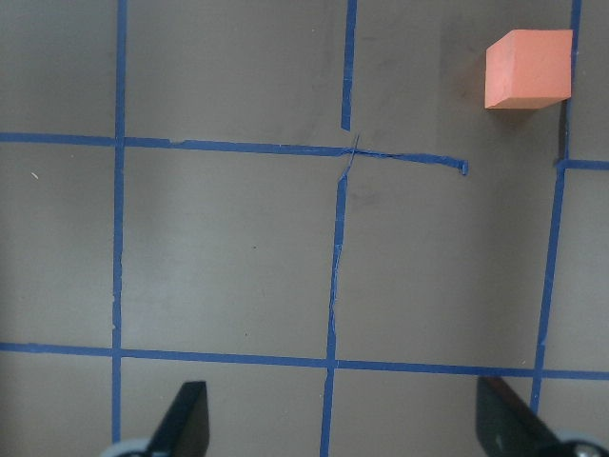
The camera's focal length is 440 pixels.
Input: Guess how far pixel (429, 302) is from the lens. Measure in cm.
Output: About 49.6 centimetres.
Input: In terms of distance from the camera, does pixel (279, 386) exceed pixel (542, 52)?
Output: Yes.
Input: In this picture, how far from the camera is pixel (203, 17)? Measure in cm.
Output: About 46.5 centimetres.
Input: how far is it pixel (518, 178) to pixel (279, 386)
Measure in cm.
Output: About 35.3 centimetres.
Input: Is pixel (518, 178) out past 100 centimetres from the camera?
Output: No.
